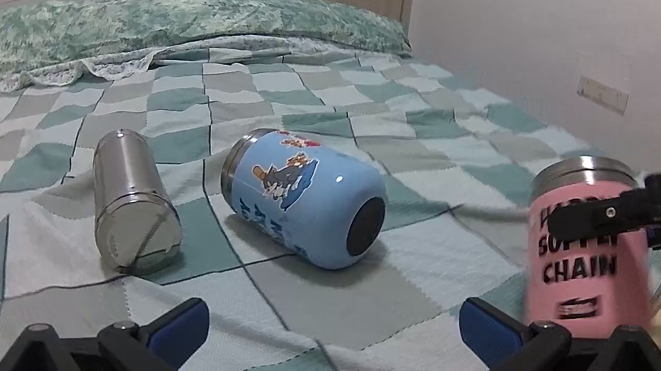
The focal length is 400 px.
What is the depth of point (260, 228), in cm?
29.7
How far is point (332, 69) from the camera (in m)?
0.877
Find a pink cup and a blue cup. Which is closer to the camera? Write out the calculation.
Pink cup: pixel (587, 286), depth: about 16.4 cm
Blue cup: pixel (315, 198), depth: about 25.7 cm
Compare the depths: 16.4 < 25.7
Closer: pink cup
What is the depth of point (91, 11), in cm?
82.3
